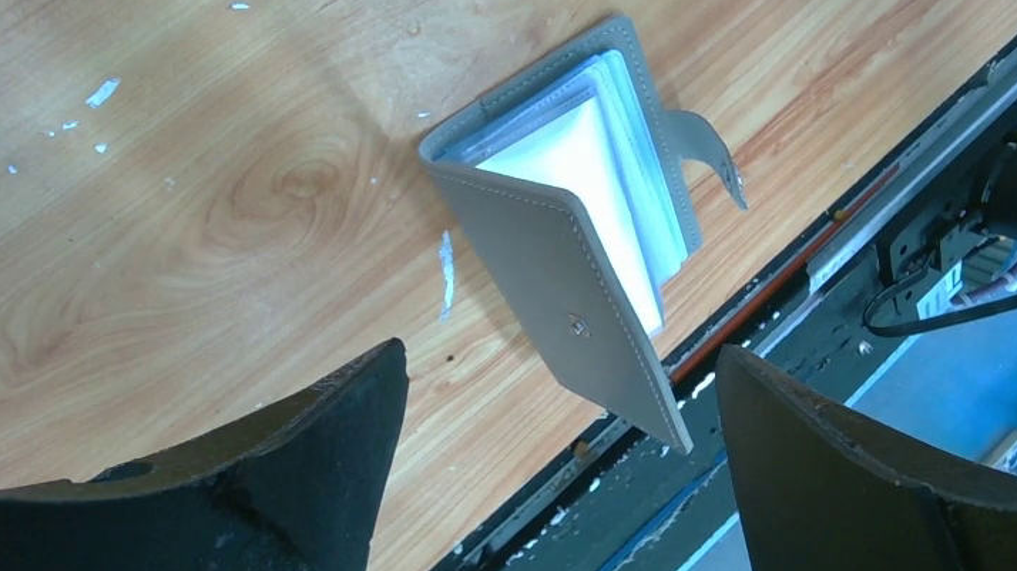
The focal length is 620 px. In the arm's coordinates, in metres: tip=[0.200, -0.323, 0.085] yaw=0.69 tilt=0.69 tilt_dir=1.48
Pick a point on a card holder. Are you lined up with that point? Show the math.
Card holder: at (523, 218)
Going straight down, the gripper lands at: (448, 253)
Gap right in the image ≈ 0.006 m
Gap up in the image ≈ 0.025 m
Image right, in the arm's axes = (cos(yaw), sin(yaw)) = (cos(0.69), sin(0.69)) = (0.771, 0.637)
Image up, in the arm's axes = (-sin(yaw), cos(yaw)) = (-0.637, 0.771)
Move = gap right × image right + gap up × image up = 0.006 × (0.771, 0.637) + 0.025 × (-0.637, 0.771) = (-0.011, 0.023) m
New position = tip + move = (0.200, -0.323) + (-0.011, 0.023) = (0.189, -0.300) m
Length of the move = √((-0.011)² + 0.023²) = 0.025 m
Lined up (within 0.02 m)? 0.025 ≥ 0.02, so no
